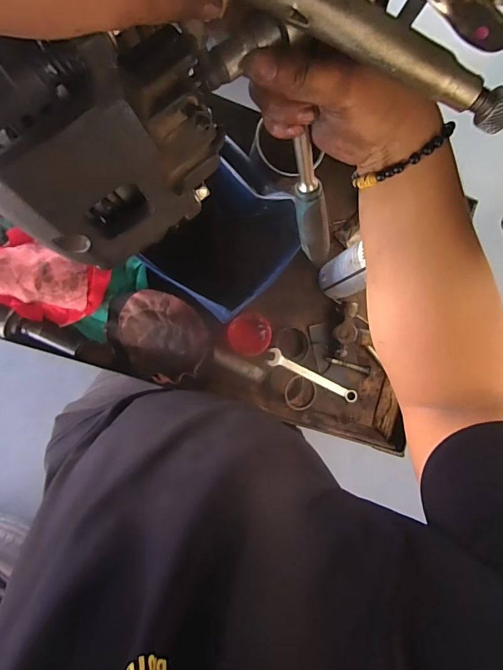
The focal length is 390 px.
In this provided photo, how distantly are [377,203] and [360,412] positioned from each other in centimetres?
44.6

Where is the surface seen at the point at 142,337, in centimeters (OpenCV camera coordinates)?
(-16.2, 0.4, 57.8)

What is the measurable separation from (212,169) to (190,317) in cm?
34.7

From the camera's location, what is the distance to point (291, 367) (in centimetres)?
63.5

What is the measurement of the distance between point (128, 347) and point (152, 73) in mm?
455

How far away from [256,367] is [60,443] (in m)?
0.31

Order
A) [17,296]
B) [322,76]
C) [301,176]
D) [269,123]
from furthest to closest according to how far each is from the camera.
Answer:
[17,296]
[301,176]
[269,123]
[322,76]

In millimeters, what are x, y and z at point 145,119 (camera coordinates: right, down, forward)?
(-51, -103, 186)

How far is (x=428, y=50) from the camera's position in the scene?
166mm

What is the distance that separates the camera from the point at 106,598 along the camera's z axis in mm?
226

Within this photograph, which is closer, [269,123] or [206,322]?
[269,123]

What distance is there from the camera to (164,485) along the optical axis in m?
0.32

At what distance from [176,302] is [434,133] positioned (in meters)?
0.39

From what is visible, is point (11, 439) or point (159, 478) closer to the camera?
point (159, 478)

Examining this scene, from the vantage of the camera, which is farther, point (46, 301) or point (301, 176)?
point (46, 301)

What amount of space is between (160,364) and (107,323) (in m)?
0.10

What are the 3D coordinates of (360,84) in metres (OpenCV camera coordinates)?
(0.061, -0.142, 0.220)

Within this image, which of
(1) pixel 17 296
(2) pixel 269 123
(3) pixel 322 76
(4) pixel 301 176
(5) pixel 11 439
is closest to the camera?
(3) pixel 322 76

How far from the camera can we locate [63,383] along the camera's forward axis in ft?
4.50

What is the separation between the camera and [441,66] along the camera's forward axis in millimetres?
167

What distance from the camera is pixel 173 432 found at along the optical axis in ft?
1.28

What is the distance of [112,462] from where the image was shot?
1.226 ft

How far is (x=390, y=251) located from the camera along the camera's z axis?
0.30 metres
